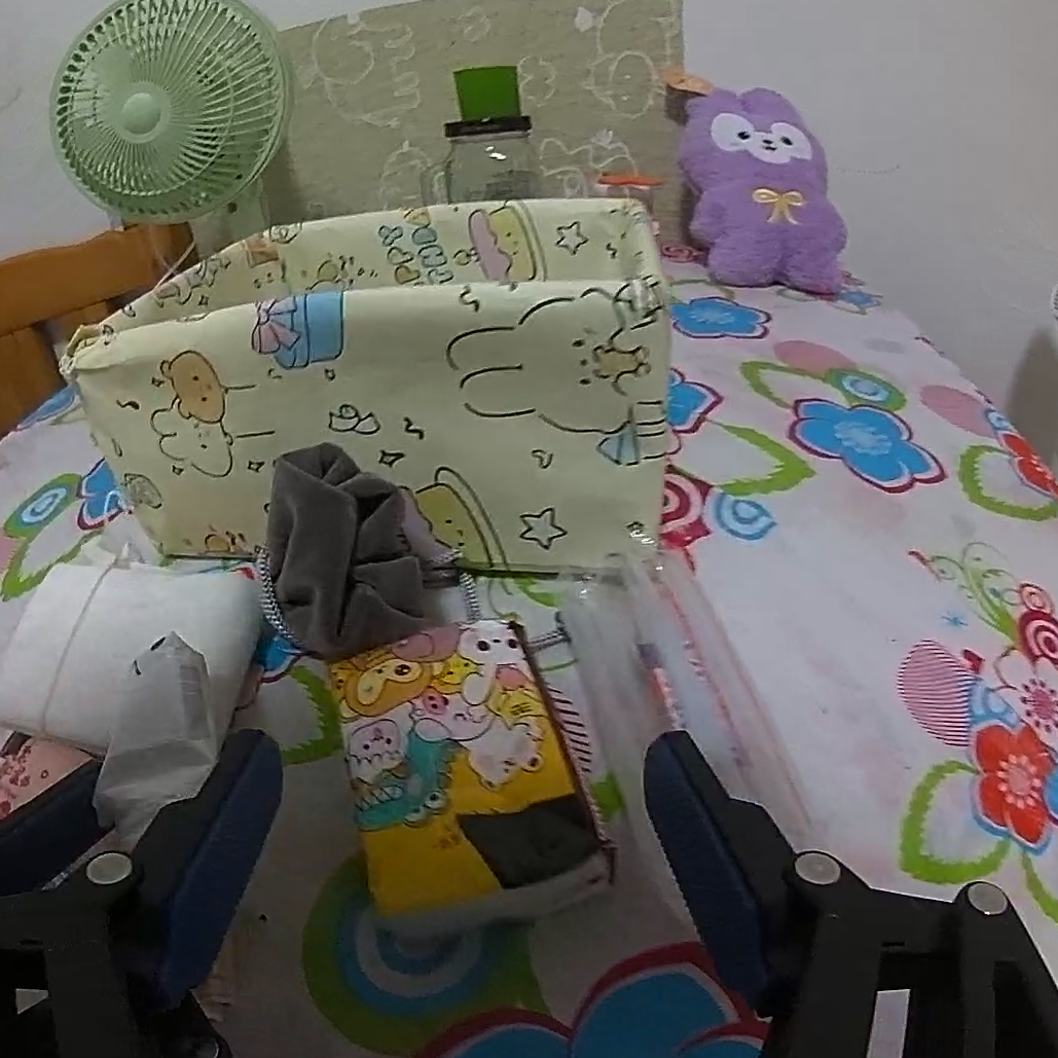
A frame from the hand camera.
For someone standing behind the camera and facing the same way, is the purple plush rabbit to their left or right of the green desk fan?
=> right
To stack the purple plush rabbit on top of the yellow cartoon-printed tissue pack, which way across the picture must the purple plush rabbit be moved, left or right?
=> left
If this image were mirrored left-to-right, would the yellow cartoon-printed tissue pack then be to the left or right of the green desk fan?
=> left
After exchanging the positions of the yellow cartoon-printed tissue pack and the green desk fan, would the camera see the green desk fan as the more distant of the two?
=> no
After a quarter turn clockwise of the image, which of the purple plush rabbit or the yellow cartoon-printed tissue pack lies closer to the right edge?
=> the purple plush rabbit
